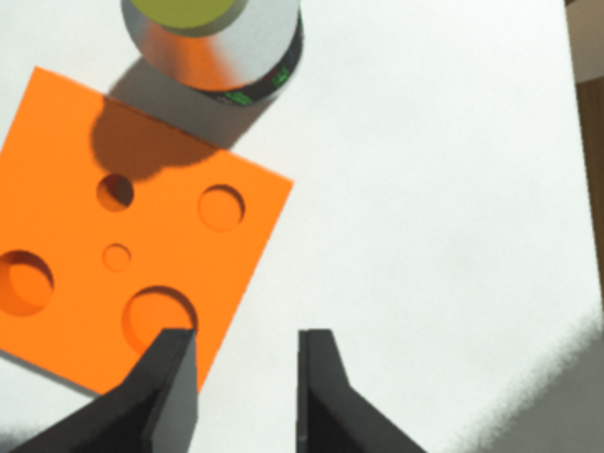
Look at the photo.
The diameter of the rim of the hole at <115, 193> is 1.5 centimeters.
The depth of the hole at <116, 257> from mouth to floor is 0.3 centimeters.
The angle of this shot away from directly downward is 7°.
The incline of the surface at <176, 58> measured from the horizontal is 60°.
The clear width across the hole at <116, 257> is 1.1 centimeters.
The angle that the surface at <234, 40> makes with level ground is 60°.
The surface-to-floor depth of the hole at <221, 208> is 0.6 centimeters.
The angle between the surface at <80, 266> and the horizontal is 0°.
